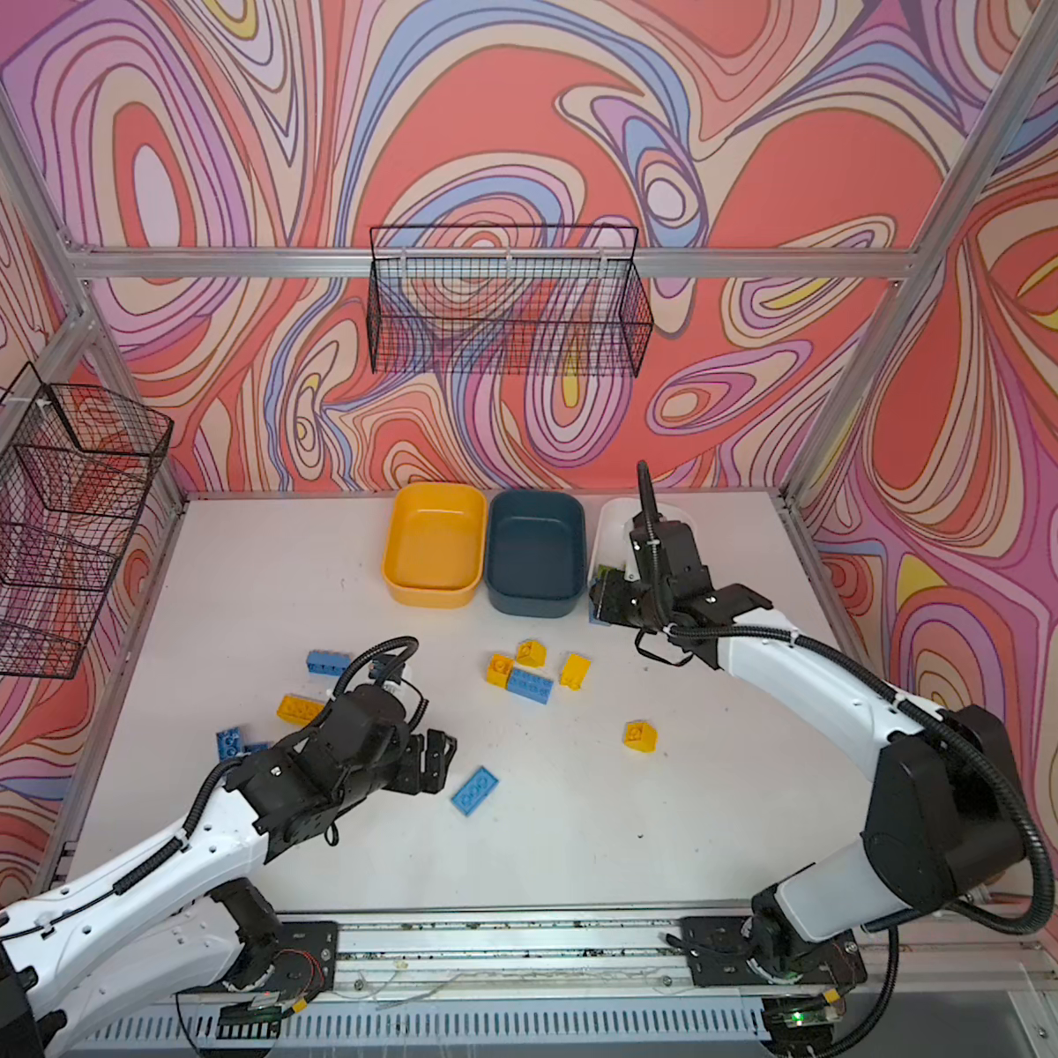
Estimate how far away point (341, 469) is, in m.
1.251
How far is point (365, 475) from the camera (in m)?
1.258
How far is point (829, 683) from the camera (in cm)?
52.3
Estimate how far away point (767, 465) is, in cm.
126.1
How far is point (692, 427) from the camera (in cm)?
118.2
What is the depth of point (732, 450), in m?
1.232
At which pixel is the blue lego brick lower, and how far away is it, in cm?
(481, 785), 87.8 cm
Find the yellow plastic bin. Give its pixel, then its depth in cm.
(436, 535), 116.2 cm
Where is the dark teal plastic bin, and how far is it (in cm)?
(537, 541), 114.9 cm
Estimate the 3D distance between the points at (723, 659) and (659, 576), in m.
0.107
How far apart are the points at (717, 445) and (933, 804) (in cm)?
88.7
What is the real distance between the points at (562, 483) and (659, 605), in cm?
64.8
